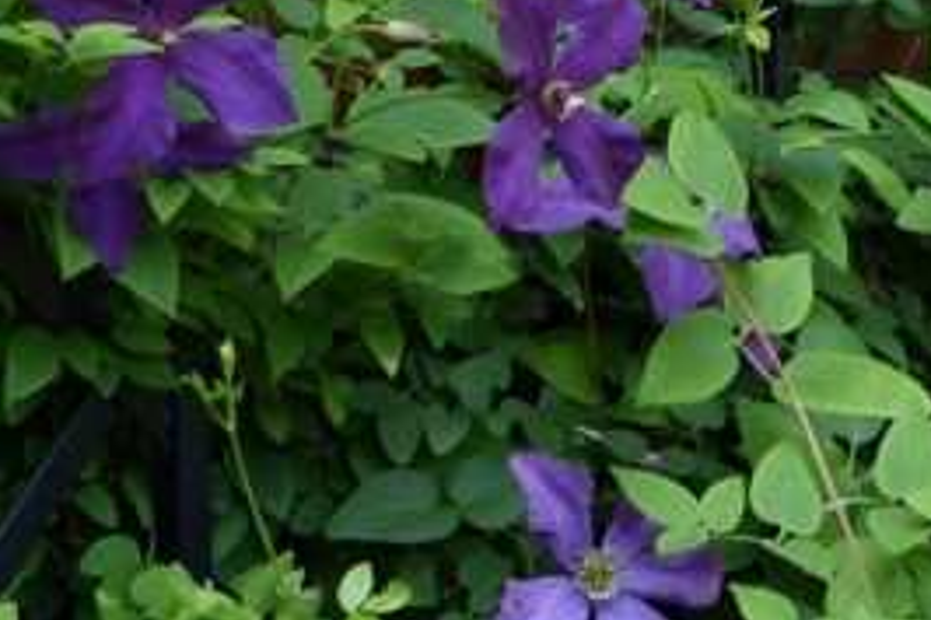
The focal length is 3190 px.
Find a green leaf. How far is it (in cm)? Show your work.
Location: (421, 243)
Edge pixels: (330, 229), (512, 267)
Span in the image = sqrt((512 - 330)**2 + (267 - 229)**2) = 186 px
Real span ~ 8.9 cm
Depth = focal length * real span / span in the image = 3190 * 8.9 / 186 = 152.6 cm
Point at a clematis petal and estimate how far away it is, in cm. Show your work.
Location: (236, 78)
Edge pixels: (180, 40), (292, 120)
Span in the image = sqrt((292 - 180)**2 + (120 - 40)**2) = 138 px
Real span ~ 6.2 cm
Depth = focal length * real span / span in the image = 3190 * 6.2 / 138 = 143.3 cm
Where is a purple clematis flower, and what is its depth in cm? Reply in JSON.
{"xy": [169, 43], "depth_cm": 143.7}
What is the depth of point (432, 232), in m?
1.522
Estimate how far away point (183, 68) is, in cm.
143.7
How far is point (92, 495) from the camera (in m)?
1.562
